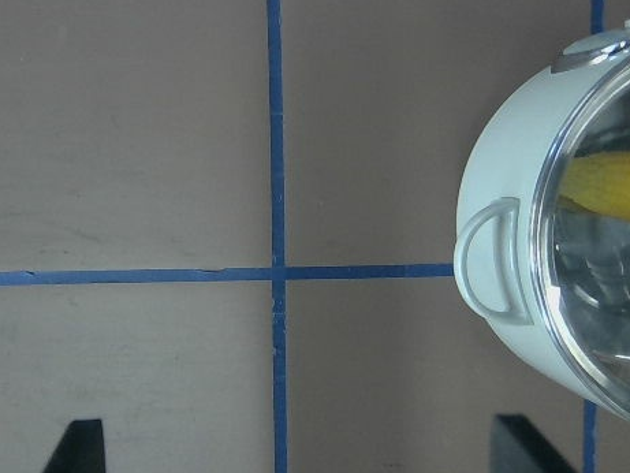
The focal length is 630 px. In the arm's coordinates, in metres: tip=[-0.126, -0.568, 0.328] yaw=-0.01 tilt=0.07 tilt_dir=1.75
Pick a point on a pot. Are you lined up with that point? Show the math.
Pot: pixel (494, 174)
Spot straight below the gripper: (265, 263)
Error right in the picture ≈ 0.143 m
Error up in the picture ≈ 0.066 m
Picture right, in the arm's axes = (cos(yaw), sin(yaw)) = (cos(-0.01), sin(-0.01)) = (1.000, -0.010)
Picture up, in the arm's axes = (-sin(yaw), cos(yaw)) = (0.010, 1.000)
Move = error right × picture right + error up × picture up = 0.143 × (1.000, -0.010) + 0.066 × (0.010, 1.000) = (0.144, 0.065) m
Target = tip + move = (-0.126, -0.568) + (0.144, 0.065) = (0.018, -0.503) m
Distance to move = √(0.144² + 0.065²) = 0.158 m
Lined up (within 0.02 m)? 0.158 ≥ 0.02, so no
